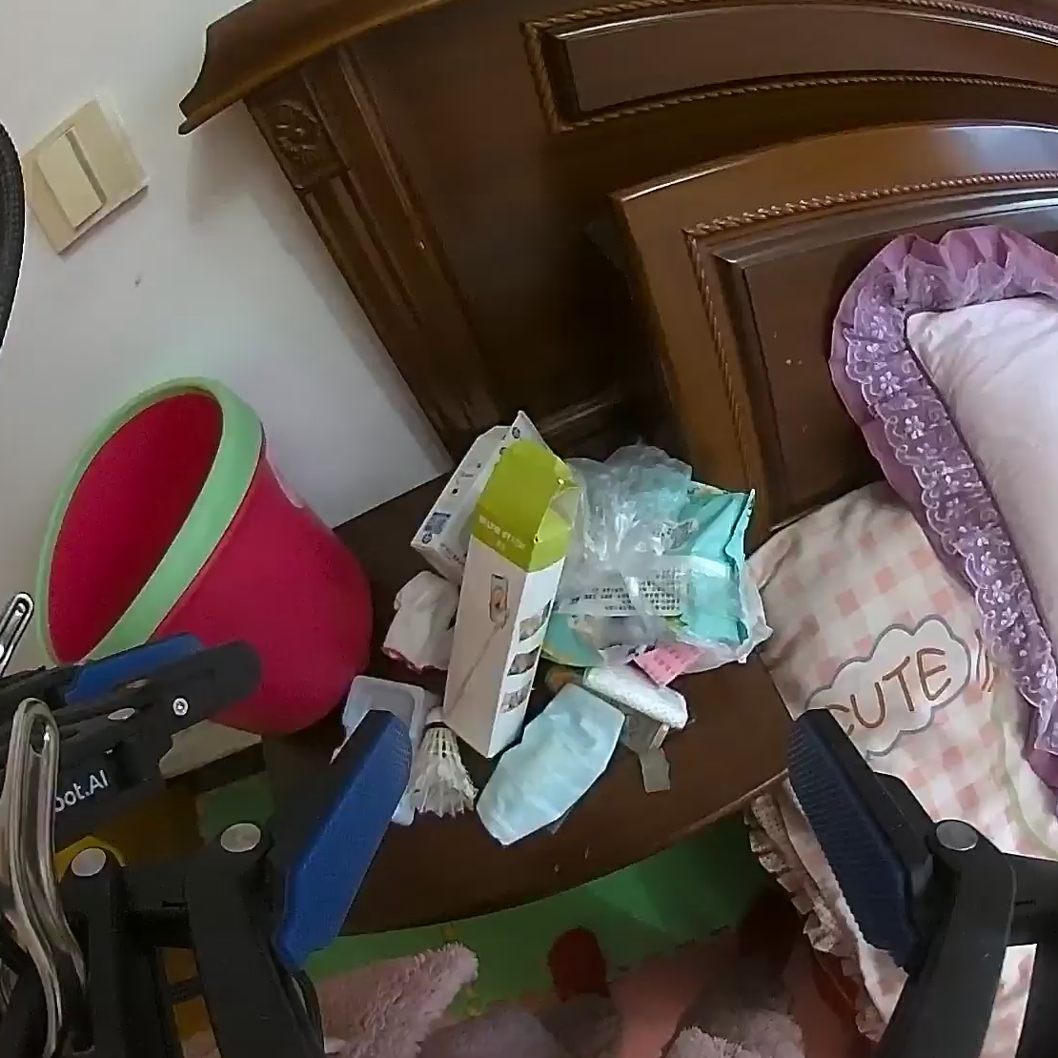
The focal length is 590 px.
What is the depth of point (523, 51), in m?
0.260
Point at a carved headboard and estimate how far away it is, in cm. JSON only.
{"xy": [790, 64], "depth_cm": 30.7}
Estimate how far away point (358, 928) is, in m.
0.395
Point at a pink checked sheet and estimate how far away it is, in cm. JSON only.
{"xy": [885, 626], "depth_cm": 40.4}
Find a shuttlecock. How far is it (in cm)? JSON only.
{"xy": [442, 769], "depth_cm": 40.2}
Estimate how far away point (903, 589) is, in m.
0.407
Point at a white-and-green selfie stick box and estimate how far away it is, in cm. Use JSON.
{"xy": [504, 626], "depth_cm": 37.4}
